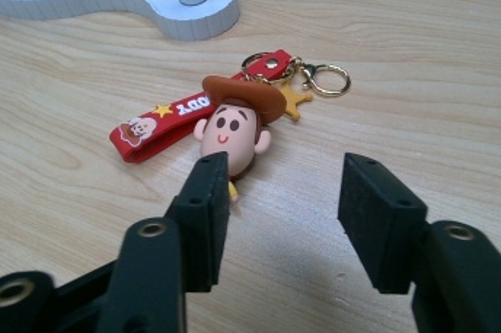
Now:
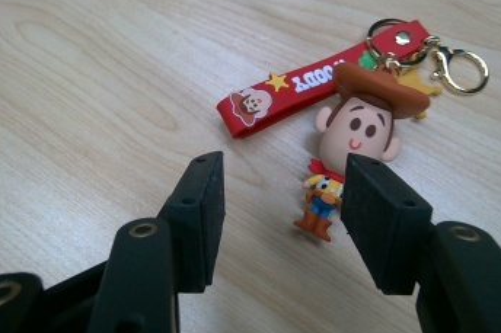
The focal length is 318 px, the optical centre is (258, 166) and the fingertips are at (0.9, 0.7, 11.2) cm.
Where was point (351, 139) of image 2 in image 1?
[219, 135]
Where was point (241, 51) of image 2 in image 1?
[138, 98]
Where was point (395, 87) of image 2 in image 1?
[247, 86]
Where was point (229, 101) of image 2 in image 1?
[118, 130]
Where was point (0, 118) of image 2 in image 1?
out of view
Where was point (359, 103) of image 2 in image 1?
[223, 107]
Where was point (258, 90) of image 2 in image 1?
[144, 118]
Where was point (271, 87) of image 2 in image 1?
[157, 115]
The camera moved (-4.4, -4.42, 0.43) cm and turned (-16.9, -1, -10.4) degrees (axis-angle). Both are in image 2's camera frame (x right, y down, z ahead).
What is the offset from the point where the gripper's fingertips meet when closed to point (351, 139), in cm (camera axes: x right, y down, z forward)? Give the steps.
In image 1: (219, 135)
Lens distortion: small
Corrected for the turn = (219, 135) rotated by (16.9, 1, 10.4) degrees = (237, 28)
Shift in x = 237 - 351 = -114 px
Pixels from centre = 237 - 258 = -21 px
Depth = (focal length * move right - pixels from centre * move ahead) / shift = (318 * (-4.4) - (-21) * 0.43) / (-114) = (-1399.2 - (-9.03)) / (-114) = -1390.17 / (-114) = 12.2 cm
Right of the camera = (x - centre x) * depth / focal length = (351 - 258) * 12.2 / 318 = 3.6 cm
Down from the camera = (y - centre y) * depth / focal length = (139 - 166) * 12.2 / 318 = -1.0 cm
Offset = (right, down, depth) - fingertips = (3.6, -1.0, 12.2) - (0.9, 0.7, 11.2) = (2.7, -1.7, 1.0) cm
Between the fingers? maybe
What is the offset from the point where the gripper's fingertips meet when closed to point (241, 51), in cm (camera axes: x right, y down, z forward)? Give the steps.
In image 1: (138, 98)
Lens distortion: small
Corrected for the turn = (138, 98) rotated by (16.9, 1, 10.4) degrees = (154, -33)
Shift in x = 154 - 241 = -87 px
Pixels from centre = 154 - 258 = -104 px
Depth = (focal length * move right - pixels from centre * move ahead) / shift = (318 * (-4.4) - (-104) * 0.43) / (-87) = (-1399.2 - (-44.72)) / (-87) = -1354.48 / (-87) = 15.6 cm
Right of the camera = (x - centre x) * depth / focal length = (241 - 258) * 15.6 / 318 = -0.8 cm
Down from the camera = (y - centre y) * depth / focal length = (51 - 166) * 15.6 / 318 = -5.6 cm
Offset = (right, down, depth) - fingertips = (-0.8, -5.6, 15.6) - (0.9, 0.7, 11.2) = (-1.7, -6.3, 4.4) cm
Between the fingers? no
